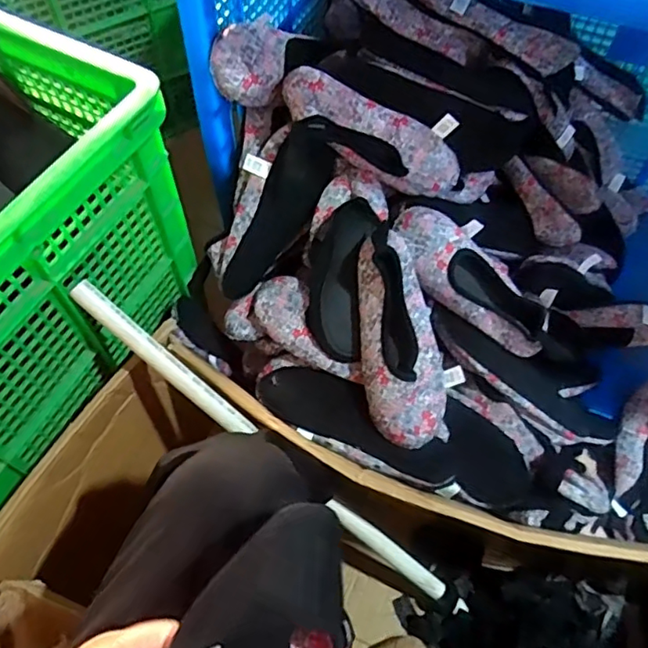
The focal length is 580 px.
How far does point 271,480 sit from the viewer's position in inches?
18.10

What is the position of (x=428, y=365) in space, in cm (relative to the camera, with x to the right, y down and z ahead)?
(12.6, 5.0, 69.4)

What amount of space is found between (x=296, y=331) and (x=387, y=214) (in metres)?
0.198

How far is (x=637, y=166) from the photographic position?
1135 millimetres

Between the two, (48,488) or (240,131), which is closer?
(48,488)

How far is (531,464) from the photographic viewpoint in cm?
75.6

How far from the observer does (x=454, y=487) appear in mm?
741

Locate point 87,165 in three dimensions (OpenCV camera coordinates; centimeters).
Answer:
(-22.6, -15.1, 54.9)

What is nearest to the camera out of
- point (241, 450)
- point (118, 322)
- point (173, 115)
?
point (241, 450)

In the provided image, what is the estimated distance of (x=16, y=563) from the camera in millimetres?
634

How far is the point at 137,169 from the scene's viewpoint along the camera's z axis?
61.8 centimetres

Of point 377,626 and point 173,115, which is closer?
point 377,626

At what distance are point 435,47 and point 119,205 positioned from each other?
528 millimetres

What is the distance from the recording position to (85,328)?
663 mm

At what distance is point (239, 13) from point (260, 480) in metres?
0.563

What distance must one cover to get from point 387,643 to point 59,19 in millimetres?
1121

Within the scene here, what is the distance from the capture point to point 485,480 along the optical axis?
0.739 meters

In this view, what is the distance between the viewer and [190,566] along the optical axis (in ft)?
1.310

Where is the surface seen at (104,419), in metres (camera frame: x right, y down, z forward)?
(-0.263, 0.115, 0.689)

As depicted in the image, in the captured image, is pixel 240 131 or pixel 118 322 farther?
pixel 240 131

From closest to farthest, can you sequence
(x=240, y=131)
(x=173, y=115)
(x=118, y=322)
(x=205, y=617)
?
(x=205, y=617) → (x=118, y=322) → (x=240, y=131) → (x=173, y=115)

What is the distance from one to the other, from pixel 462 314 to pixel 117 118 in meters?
0.478

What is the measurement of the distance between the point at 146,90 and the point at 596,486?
72.4cm
